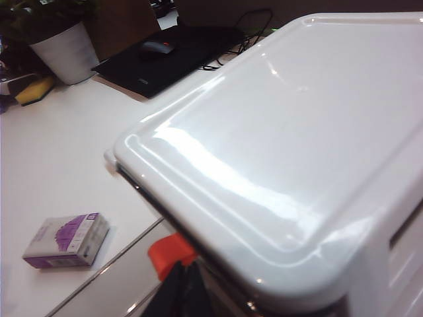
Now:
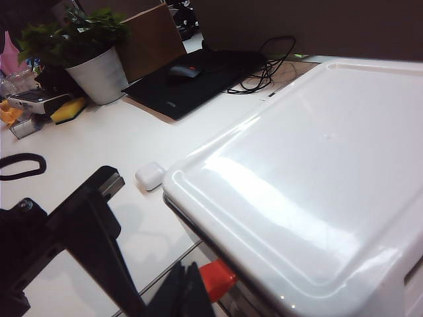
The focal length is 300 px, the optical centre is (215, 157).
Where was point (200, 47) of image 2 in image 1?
[175, 23]
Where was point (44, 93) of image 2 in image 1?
[8, 72]
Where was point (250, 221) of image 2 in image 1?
[210, 184]
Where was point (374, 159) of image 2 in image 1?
[353, 110]
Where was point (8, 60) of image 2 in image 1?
out of view
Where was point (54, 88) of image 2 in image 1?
[19, 67]
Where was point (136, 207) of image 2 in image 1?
[105, 189]
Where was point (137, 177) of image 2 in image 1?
[105, 158]
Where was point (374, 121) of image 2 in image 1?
[353, 72]
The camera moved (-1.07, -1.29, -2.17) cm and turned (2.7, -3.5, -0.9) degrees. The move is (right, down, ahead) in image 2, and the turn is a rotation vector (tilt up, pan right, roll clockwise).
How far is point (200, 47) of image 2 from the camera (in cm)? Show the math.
In image 1: (175, 23)
Lens distortion: small
Corrected for the turn = (175, 23) rotated by (-2.7, 3.5, 0.9) degrees = (196, 40)
Shift in y = 40 − 47 = -7 px, too small to triangulate
Estimated depth ≈ 107.2 cm
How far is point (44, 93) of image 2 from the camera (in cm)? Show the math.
In image 1: (8, 72)
Lens distortion: small
Corrected for the turn = (8, 72) rotated by (-2.7, 3.5, 0.9) degrees = (37, 87)
Shift in x = 37 − 44 = -7 px, too small to triangulate
Estimated depth ≈ 100.9 cm
